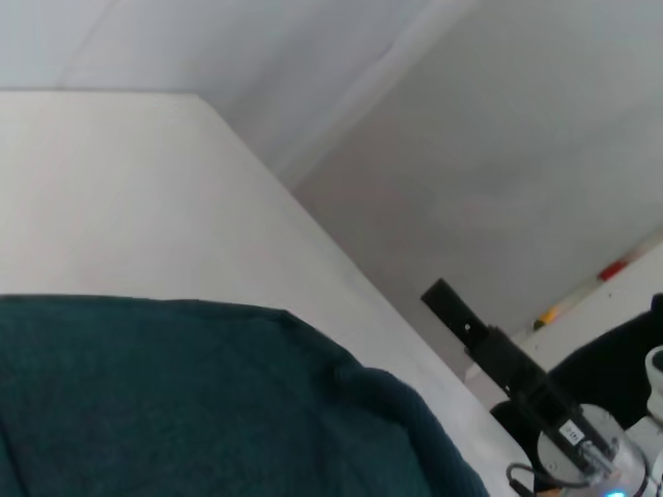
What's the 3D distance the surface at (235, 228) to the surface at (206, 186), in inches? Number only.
2.0

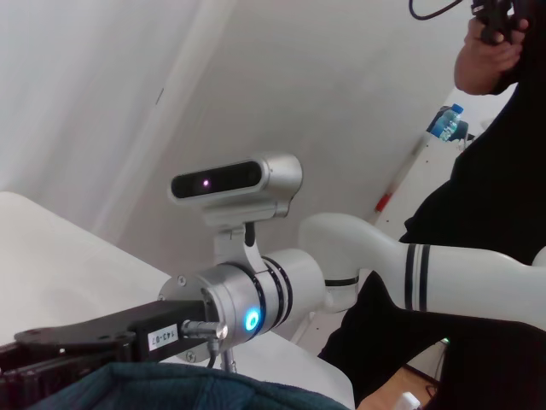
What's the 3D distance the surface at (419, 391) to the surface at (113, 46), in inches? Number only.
98.4

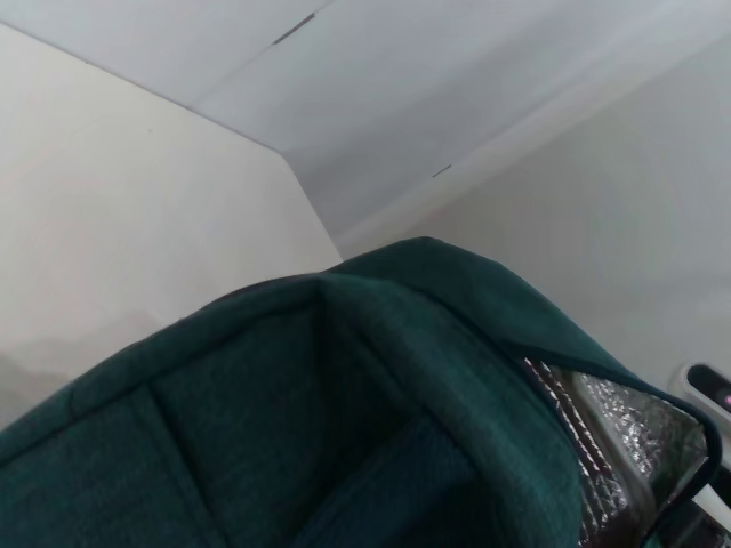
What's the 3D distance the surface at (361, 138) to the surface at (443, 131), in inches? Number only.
8.6

